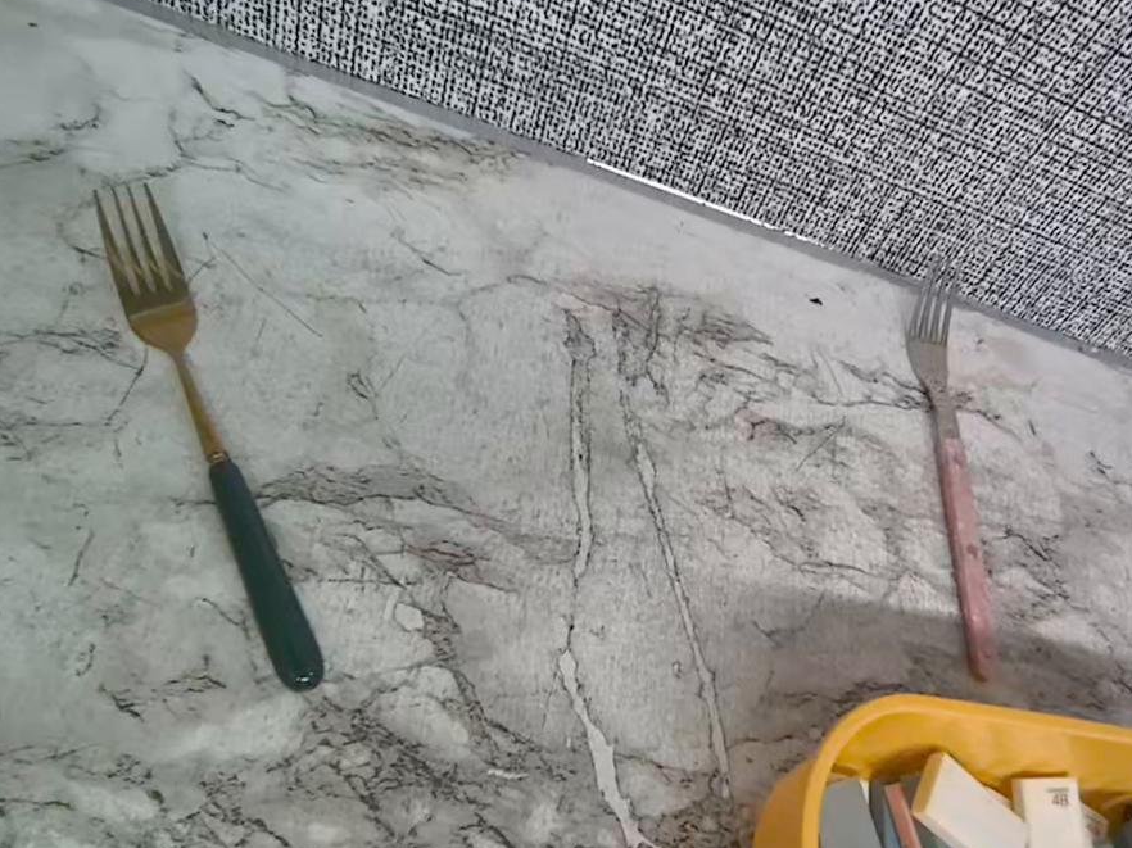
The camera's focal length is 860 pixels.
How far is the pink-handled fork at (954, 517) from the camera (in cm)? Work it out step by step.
Real size: about 20.5 cm
Opposite edges: (924, 287), (976, 679)
Size in pixels = sqrt((976 - 924)^2 + (679 - 287)^2) = 395 px
Depth = focal length * real size / size in pixels = 860 * 20.5 / 395 = 44.6 cm
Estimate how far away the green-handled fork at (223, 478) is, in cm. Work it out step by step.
Real size: about 20.4 cm
Opposite edges: (116, 188), (301, 690)
Size in pixels = sqrt((301 - 116)^2 + (690 - 188)^2) = 535 px
Depth = focal length * real size / size in pixels = 860 * 20.4 / 535 = 32.8 cm
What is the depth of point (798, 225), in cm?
48.8
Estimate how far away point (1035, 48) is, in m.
0.407
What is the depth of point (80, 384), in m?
0.304
